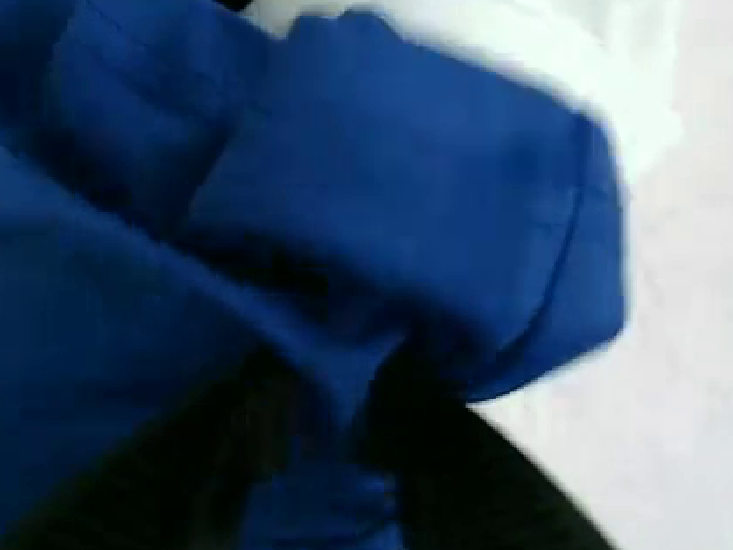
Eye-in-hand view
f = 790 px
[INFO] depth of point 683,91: 227mm
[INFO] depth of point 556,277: 128mm
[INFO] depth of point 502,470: 104mm
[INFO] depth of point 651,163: 230mm
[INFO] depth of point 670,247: 237mm
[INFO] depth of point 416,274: 120mm
